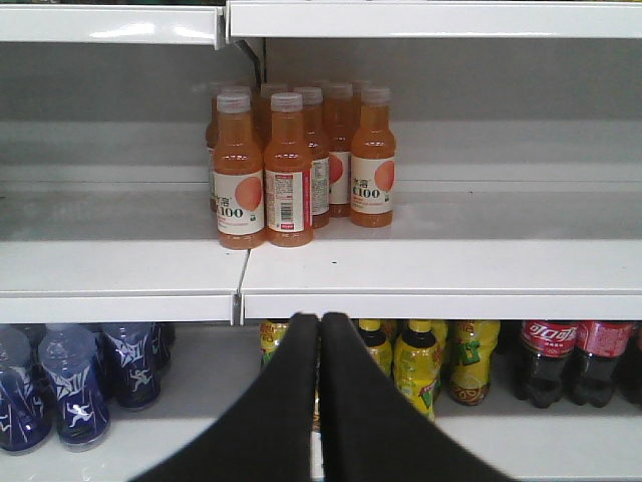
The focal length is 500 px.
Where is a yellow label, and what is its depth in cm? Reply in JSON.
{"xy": [473, 335], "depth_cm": 76.2}
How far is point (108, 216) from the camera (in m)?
0.773
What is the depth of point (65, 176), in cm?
86.8
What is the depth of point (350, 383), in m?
0.085
